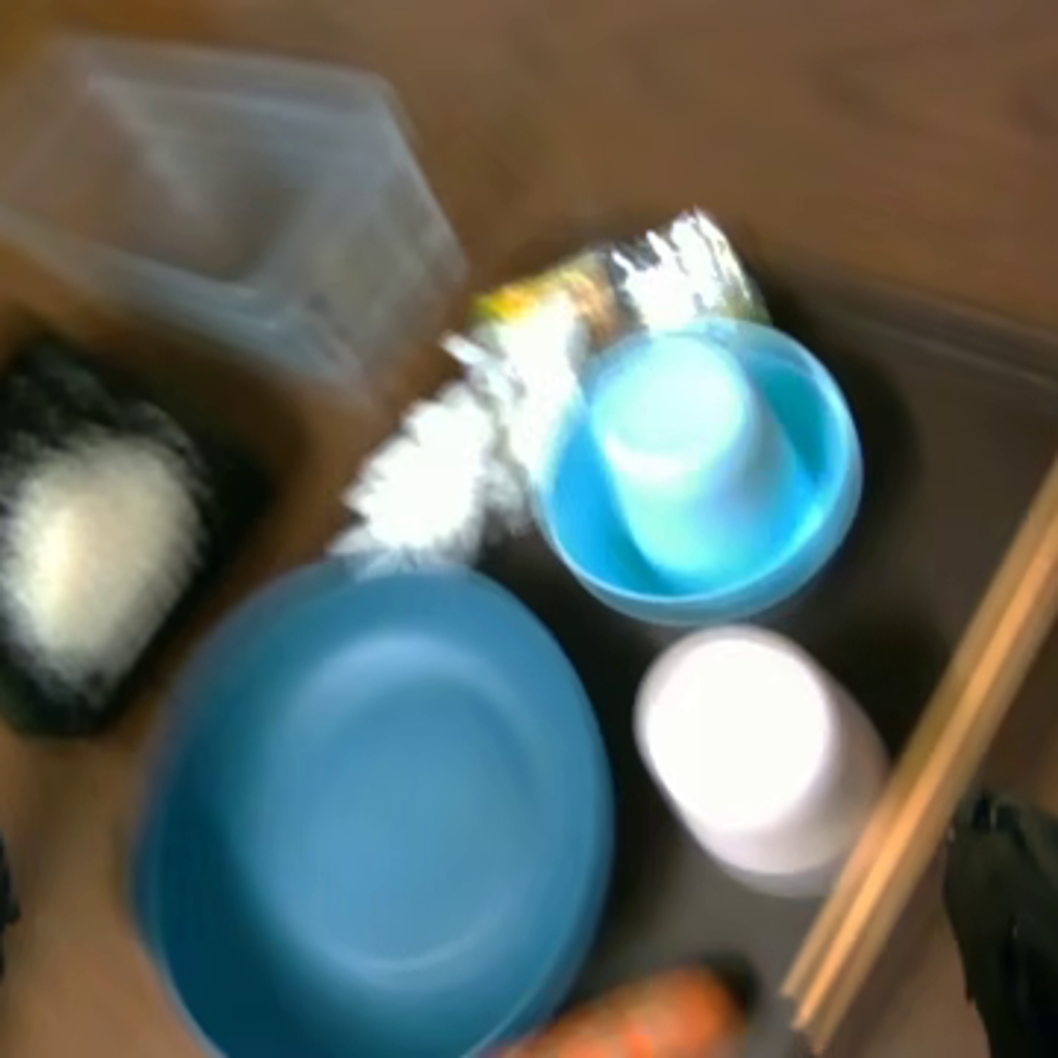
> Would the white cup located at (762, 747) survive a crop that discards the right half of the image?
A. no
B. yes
A.
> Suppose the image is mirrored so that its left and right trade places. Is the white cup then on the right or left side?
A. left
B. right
A.
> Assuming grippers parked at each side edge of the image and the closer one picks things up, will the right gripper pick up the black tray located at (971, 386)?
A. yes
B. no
A.
